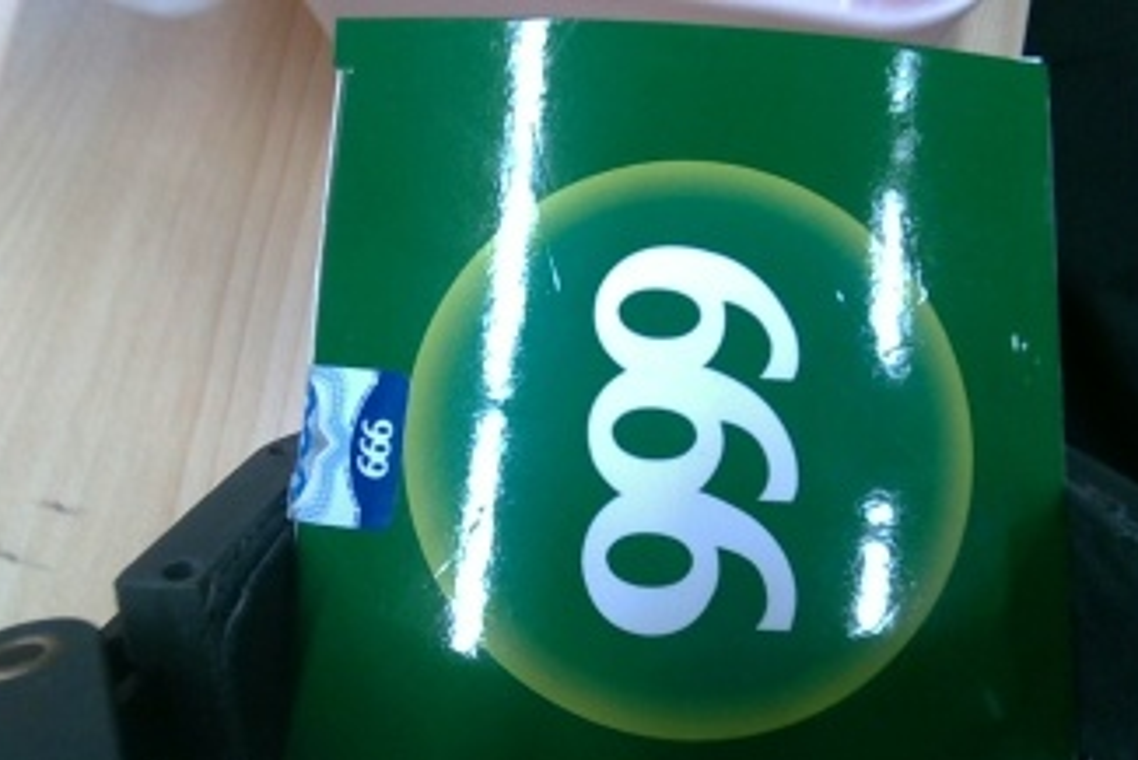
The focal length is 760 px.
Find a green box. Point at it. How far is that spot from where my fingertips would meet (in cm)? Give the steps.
Where the fingertips would meet: pixel (643, 464), depth ≈ 11.2 cm
Green box: pixel (681, 481), depth ≈ 7.4 cm
Ahead = object depth - fingertip depth = 7.4 - 11.2 = -3.8 cm
Right of the fingertips ≈ 0.0 cm
Down from the fingertips ≈ -0.1 cm
Total distance = √(ahead² + right² + down²) = √((-3.8)² + 0.0² + (-0.1)²) = 3.8 cm
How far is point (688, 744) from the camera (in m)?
0.071
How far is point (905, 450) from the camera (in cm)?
7.4
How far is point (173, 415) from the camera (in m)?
0.262
